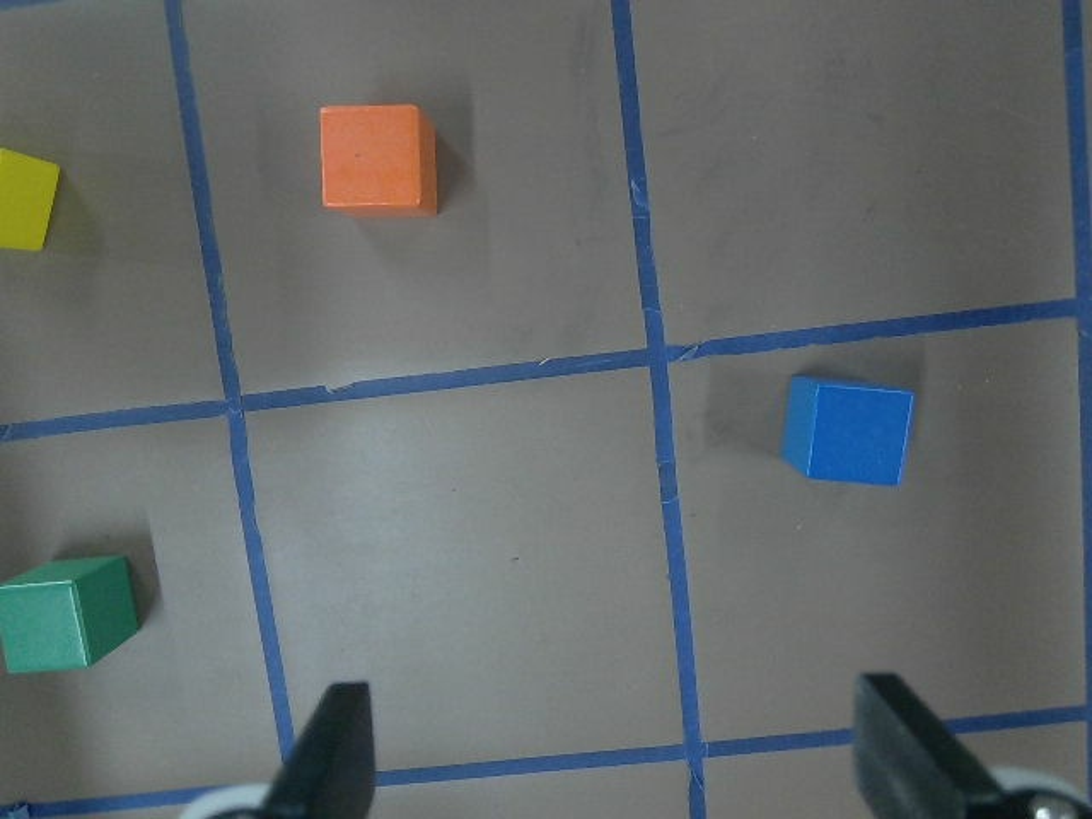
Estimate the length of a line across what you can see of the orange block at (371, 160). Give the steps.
True span ~ 5.7 cm
Endpoints: (323, 160), (435, 160)
Span in the image = 435 - 323 = 112 px
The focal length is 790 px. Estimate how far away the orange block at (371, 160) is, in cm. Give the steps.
Depth = focal length * true span / span in the image = 790 * 5.7 / 112 = 40.2 cm
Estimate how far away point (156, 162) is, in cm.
44.2
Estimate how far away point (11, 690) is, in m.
0.486
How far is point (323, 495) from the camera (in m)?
0.464
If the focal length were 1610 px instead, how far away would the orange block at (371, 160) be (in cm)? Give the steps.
Depth = focal length * true span / span in the image = 1610 * 5.7 / 112 = 81.9 cm
